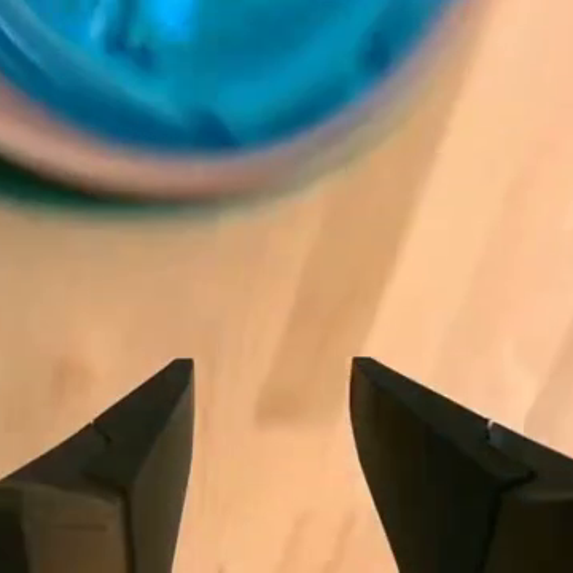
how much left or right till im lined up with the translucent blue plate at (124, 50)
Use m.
left: 0.040 meters
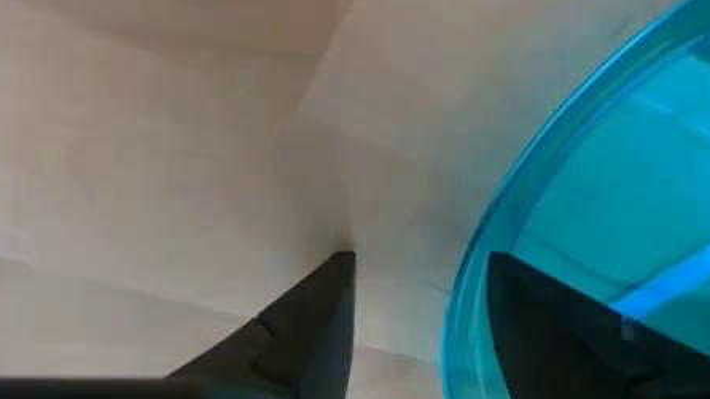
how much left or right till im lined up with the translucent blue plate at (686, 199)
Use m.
right: 0.060 meters
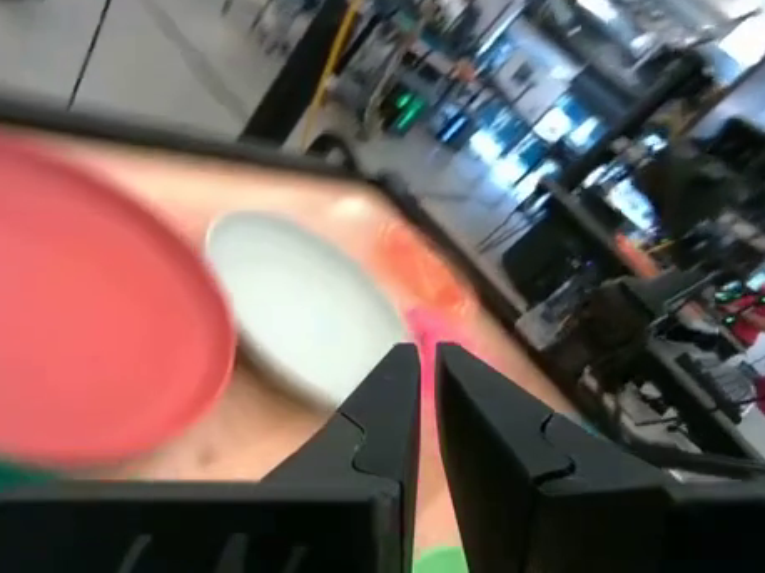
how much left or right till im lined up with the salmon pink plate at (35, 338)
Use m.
left: 0.174 meters
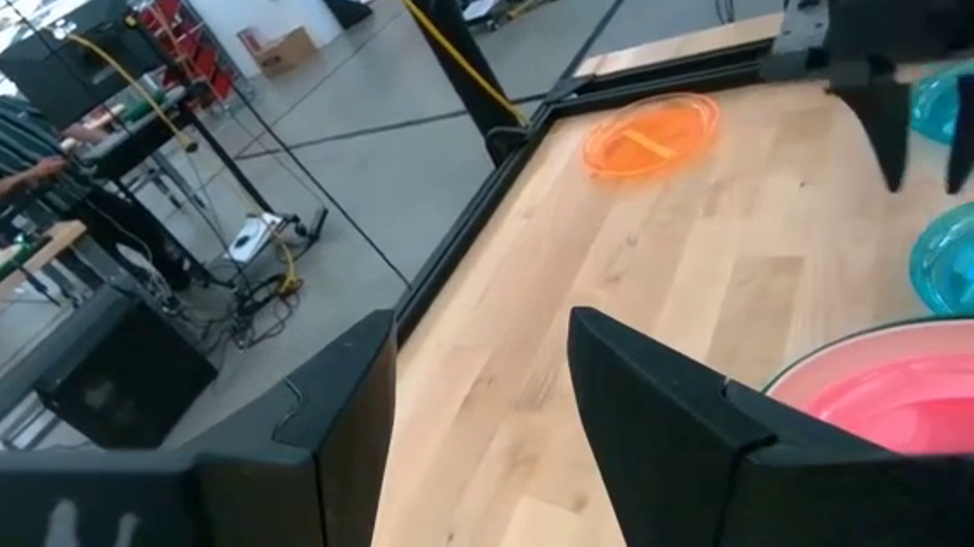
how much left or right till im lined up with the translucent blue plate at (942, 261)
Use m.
right: 0.339 meters
